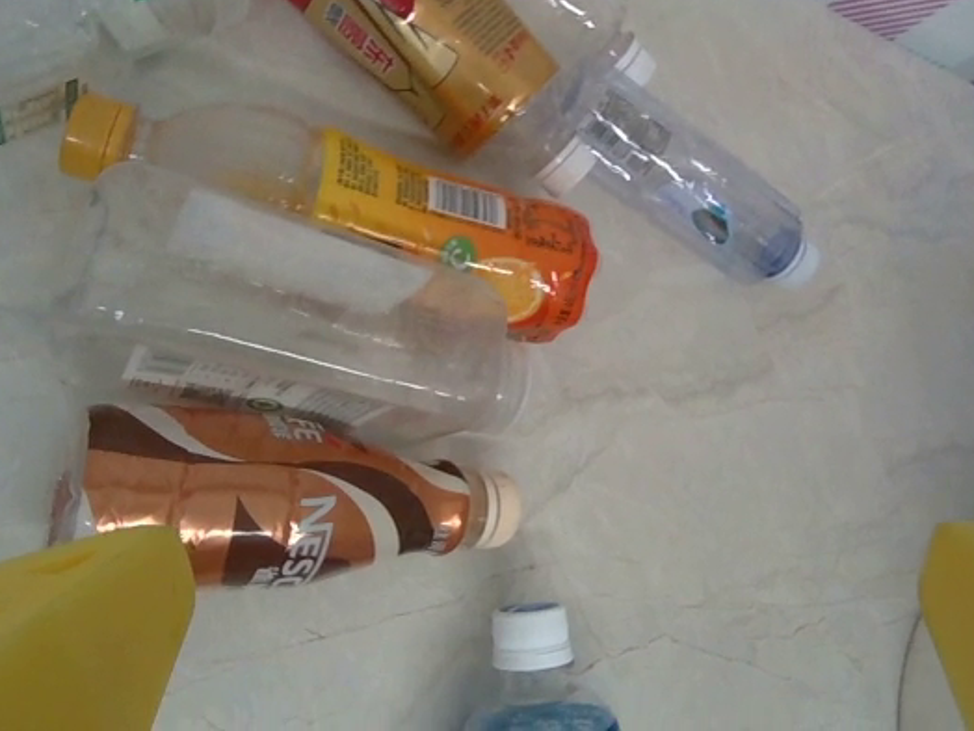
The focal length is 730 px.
To reach the green-capped bottle seen at (97,4), the brown-labelled bottle seen at (263,518) would have to move horizontally in the image, toward the left.
The correct sideways move for the gripper to avoid the orange-labelled bottle seen at (393,211) is to the right.
Sliding the orange-labelled bottle seen at (393,211) over to the green-capped bottle seen at (97,4) would move it in the image in this vertical direction: up.
